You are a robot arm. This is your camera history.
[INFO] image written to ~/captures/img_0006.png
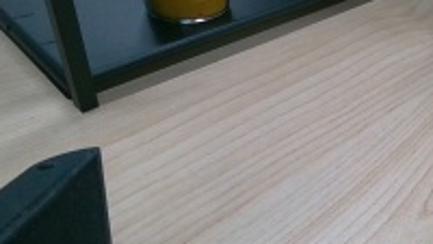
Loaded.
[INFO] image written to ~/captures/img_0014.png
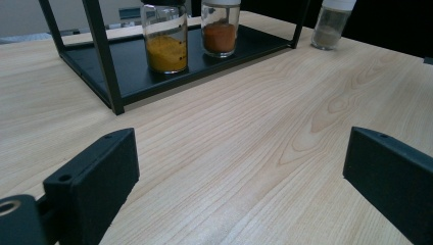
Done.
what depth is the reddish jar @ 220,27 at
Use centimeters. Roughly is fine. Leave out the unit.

35

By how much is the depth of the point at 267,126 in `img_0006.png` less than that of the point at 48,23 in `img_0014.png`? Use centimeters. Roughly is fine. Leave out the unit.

7

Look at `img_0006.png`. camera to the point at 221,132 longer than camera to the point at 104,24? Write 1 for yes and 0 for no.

0

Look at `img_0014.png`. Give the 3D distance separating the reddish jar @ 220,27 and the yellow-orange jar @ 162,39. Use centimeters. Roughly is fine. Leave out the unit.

10

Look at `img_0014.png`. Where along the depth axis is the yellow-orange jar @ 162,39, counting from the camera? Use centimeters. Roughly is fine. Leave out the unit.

29

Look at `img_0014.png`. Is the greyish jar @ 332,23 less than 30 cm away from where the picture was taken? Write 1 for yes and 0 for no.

0

